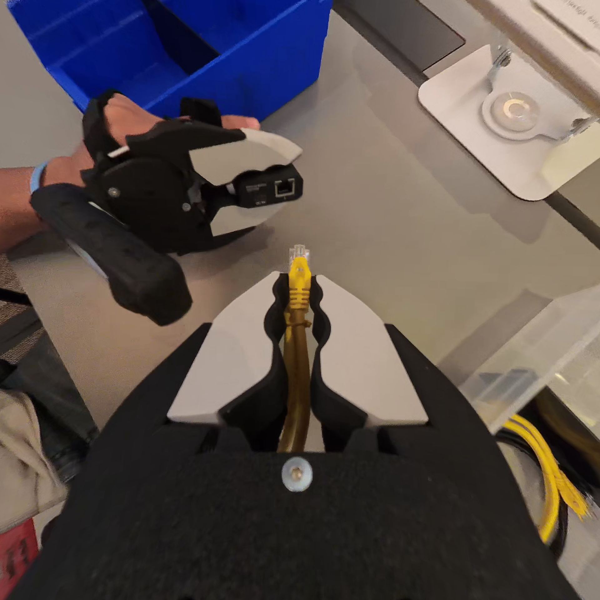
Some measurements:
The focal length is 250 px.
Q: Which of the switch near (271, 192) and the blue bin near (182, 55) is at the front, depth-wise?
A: The switch.
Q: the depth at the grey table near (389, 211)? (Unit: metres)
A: 0.319 m.
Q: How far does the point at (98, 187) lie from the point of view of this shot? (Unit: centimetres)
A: 15.0 cm.
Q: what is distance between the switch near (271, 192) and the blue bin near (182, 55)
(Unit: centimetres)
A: 31.5 cm.
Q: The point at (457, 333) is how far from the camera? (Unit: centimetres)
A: 28.4 cm.
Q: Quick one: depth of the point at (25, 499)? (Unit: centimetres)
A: 27.6 cm.
